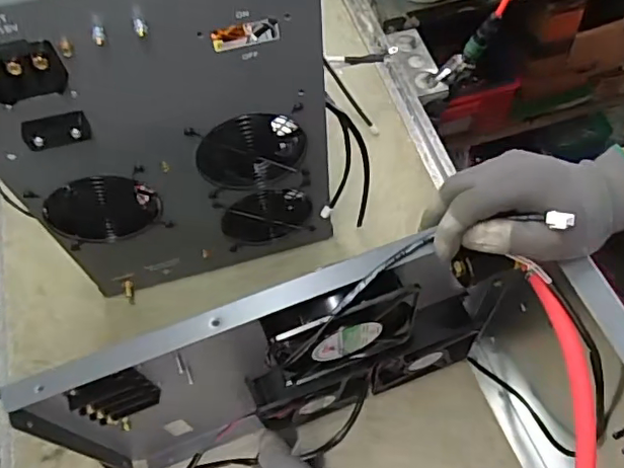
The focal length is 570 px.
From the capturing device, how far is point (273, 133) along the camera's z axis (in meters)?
0.57

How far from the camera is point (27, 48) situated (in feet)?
1.39

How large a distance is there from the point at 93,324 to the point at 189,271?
0.14 metres

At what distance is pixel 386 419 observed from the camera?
66.5 centimetres

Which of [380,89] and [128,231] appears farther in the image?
[380,89]

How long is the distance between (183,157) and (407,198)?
1.186 feet

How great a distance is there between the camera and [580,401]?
0.45 meters

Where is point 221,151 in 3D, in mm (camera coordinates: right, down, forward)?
(-89, -81, 571)

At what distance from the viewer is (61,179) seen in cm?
54.9

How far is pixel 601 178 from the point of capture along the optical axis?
1.328 feet

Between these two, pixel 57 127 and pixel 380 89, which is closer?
pixel 57 127

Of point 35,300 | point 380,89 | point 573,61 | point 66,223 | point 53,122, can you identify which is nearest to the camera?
point 53,122

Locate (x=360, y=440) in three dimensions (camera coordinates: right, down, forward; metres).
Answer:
(0.057, 0.241, 0.650)

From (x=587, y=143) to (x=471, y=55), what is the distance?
0.94m

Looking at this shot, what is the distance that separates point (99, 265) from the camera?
2.240 ft

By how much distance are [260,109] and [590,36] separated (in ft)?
3.11

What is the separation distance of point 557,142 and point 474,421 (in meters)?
1.23

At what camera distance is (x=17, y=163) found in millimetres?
514

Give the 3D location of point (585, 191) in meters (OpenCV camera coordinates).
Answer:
(0.196, -0.030, 0.398)

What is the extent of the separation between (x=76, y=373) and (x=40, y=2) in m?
0.25

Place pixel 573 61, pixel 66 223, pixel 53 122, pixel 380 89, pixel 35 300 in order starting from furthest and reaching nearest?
pixel 573 61 → pixel 380 89 → pixel 35 300 → pixel 66 223 → pixel 53 122

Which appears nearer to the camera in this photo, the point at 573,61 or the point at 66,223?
the point at 66,223

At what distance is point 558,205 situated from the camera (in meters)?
0.39
